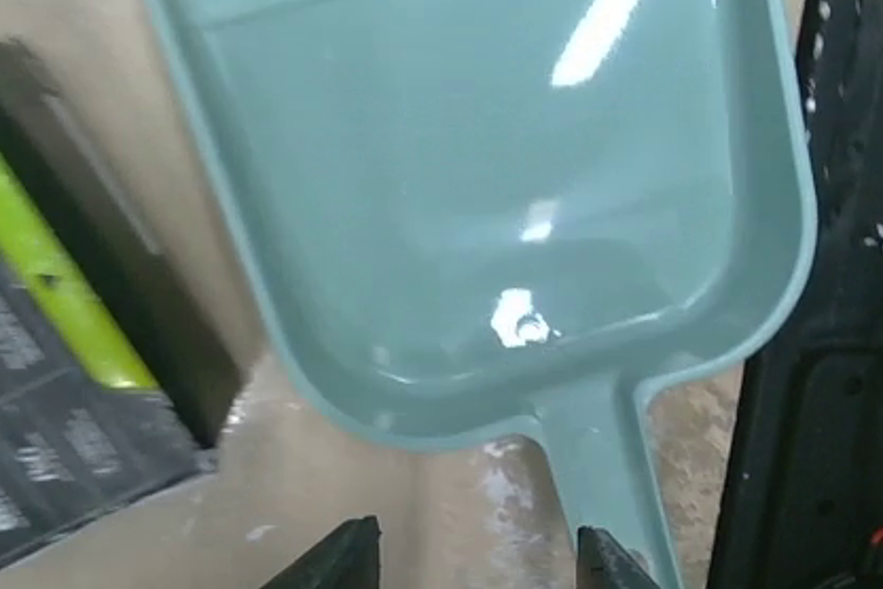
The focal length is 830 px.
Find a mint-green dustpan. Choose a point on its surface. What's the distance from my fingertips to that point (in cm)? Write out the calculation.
Where the fingertips would meet: at (475, 541), depth ≈ 14.8 cm
Mint-green dustpan: at (496, 117), depth ≈ 21.2 cm
Ahead = object depth − fingertip depth = 21.2 − 14.8 = 6.4 cm
Right of the fingertips ≈ 0.2 cm
Down from the fingertips ≈ -9.8 cm
Distance = √(ahead² + right² + down²) = √(6.4² + 0.2² + (-9.8)²) = 11.7 cm
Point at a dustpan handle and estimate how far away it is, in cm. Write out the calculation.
Pixel: (596, 439)
Opposite edges: (563, 510), (656, 488)
Size in pixels = √((656 − 563)² + (510 − 488)²) = 96 px
Actual size ≈ 2.5 cm
Distance from the camera = focal length × actual size / size in pixels = 830 × 2.5 / 96 = 21.6 cm
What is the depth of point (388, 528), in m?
0.25
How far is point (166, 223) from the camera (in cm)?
20.9
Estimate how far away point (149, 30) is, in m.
0.19
